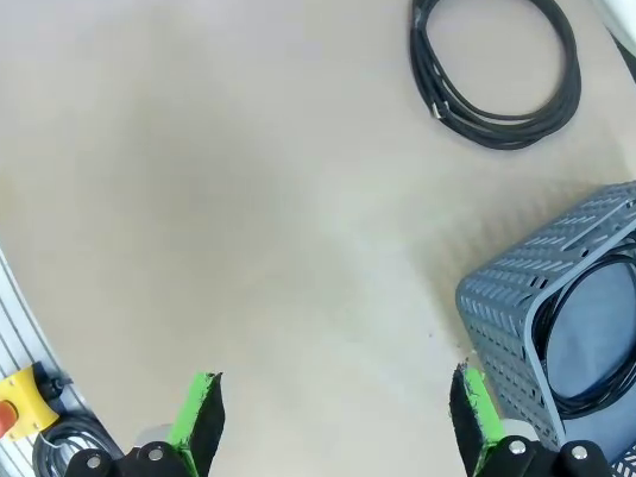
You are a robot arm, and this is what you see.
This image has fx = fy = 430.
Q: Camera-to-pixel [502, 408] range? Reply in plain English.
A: Its depth is about 32.9 cm.
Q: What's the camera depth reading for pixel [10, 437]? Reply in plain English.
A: Looks like 38.5 cm.
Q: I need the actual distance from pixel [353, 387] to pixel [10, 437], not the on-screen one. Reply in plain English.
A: Roughly 42.7 cm.
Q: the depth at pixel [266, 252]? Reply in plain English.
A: Roughly 31.5 cm.
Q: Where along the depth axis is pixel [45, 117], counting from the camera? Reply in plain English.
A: Around 29.8 cm.
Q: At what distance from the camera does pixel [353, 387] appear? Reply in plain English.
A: Its depth is about 32.3 cm.
